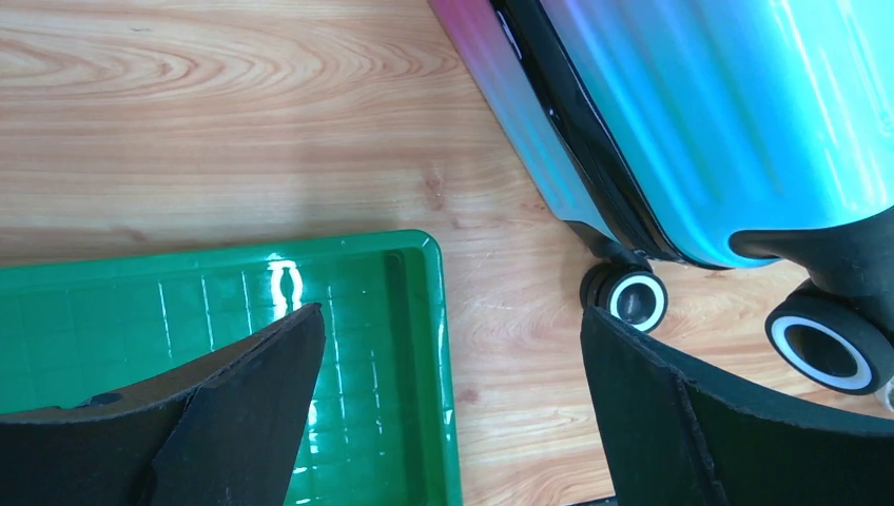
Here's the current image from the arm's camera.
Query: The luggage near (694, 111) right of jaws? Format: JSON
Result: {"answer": true}
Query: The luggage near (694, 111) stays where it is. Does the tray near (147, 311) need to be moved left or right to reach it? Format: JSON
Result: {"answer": "right"}
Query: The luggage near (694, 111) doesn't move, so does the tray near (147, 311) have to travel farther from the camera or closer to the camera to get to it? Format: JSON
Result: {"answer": "closer"}
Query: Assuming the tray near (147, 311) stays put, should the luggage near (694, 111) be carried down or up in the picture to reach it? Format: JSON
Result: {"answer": "down"}
